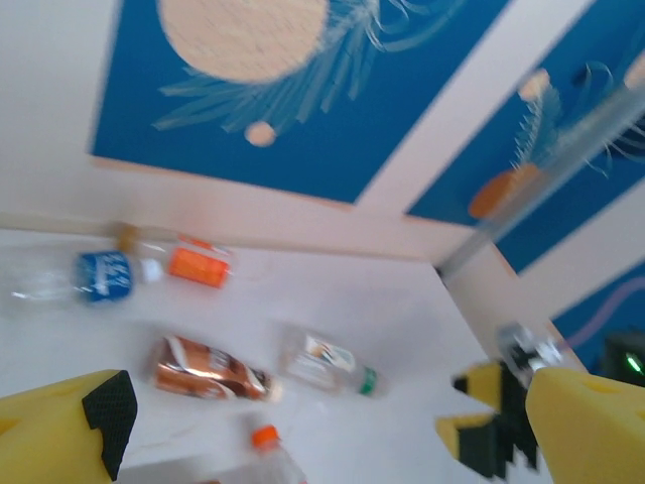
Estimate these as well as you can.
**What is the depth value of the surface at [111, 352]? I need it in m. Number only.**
0.454

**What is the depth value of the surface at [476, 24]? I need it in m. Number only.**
0.507

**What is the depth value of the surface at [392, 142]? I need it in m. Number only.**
0.622

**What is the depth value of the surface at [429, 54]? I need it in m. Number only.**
0.518

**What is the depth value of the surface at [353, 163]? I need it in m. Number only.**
0.628

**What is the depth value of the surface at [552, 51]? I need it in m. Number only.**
0.587

